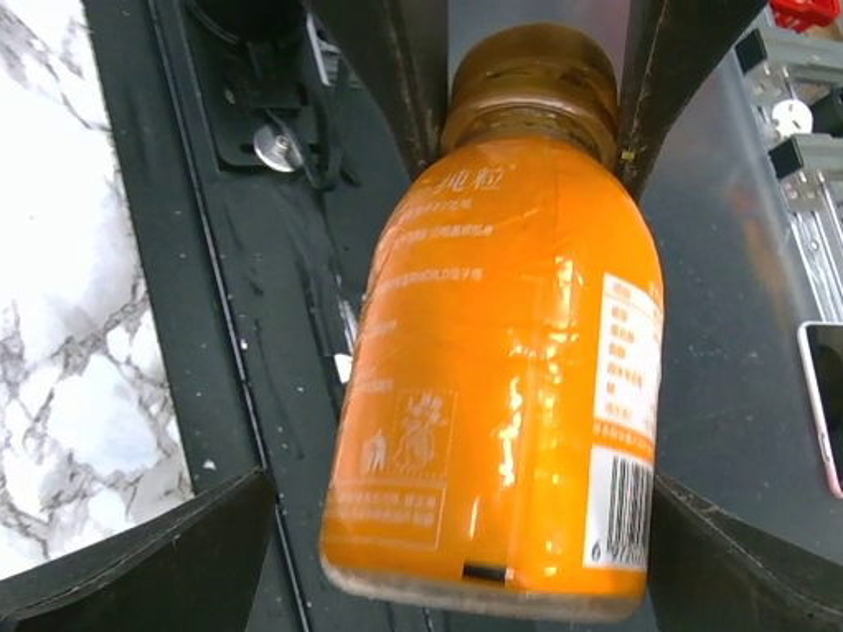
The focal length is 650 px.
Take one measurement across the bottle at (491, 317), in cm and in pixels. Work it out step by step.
True size ≈ 5.6 cm
Edge pixels: (363, 309), (661, 329)
Size in pixels = sqrt((661 - 363)^2 + (329 - 309)^2) = 299 px
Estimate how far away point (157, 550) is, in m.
0.097
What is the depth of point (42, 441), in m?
0.283
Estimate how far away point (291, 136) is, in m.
0.367
